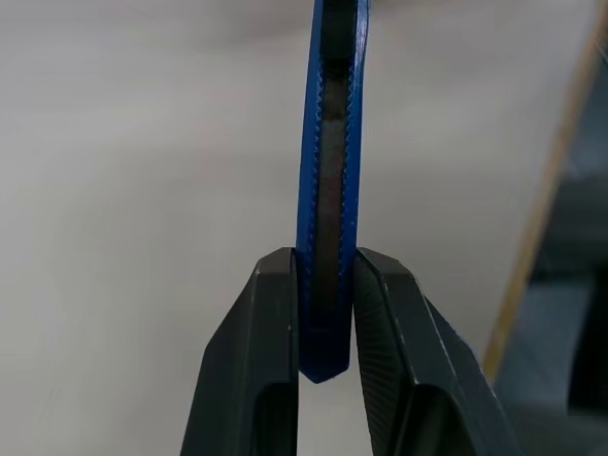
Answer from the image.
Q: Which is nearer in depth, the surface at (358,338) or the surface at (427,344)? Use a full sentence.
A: Of the surface at (358,338) and the surface at (427,344), the camera is closer to the surface at (427,344).
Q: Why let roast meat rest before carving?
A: Resting helps the meat keep more of its juices when it's cut.
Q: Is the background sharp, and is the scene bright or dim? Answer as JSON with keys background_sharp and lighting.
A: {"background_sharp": false, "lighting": "dim"}
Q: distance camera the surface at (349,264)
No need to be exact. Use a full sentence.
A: From where the picture was taken, the surface at (349,264) is about 89 mm away.
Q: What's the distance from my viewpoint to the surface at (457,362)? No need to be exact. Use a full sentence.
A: The surface at (457,362) has a depth from the camera of 61 mm.
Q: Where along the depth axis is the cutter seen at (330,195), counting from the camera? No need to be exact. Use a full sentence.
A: The estimated depth of the cutter seen at (330,195) from the camera is 93 mm.
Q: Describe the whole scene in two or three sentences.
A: Two dark gripper fingers hold a long, slim blue object with a dark slot and ridged edges, which looks like a cutter. Behind it is a plain, pale greyish surface with a tan edge on the right. Beyond that edge, the background is dark and blurry.
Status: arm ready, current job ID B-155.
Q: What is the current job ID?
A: The current job ID is B-155.
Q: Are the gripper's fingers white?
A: No, they're dark grey or black.
